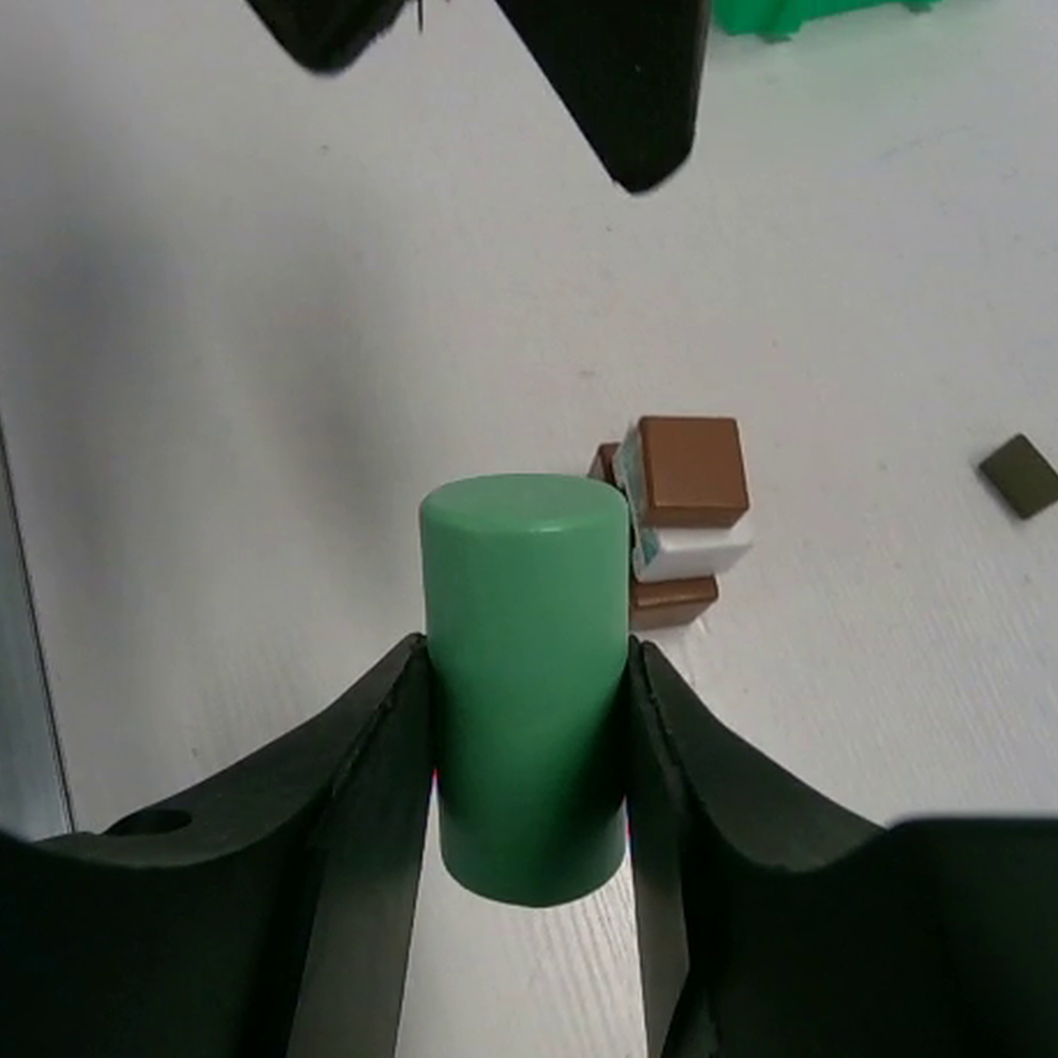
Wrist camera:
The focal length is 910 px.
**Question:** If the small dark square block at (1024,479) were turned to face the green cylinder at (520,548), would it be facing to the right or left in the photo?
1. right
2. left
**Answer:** 2

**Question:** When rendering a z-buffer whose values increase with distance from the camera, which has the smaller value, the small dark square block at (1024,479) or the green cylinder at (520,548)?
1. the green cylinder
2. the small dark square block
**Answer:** 1

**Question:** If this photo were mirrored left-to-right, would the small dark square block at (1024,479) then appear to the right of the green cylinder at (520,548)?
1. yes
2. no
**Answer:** 2

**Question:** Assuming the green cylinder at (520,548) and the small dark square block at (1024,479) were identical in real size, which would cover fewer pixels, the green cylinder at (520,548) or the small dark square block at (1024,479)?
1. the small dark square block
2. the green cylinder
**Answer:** 1

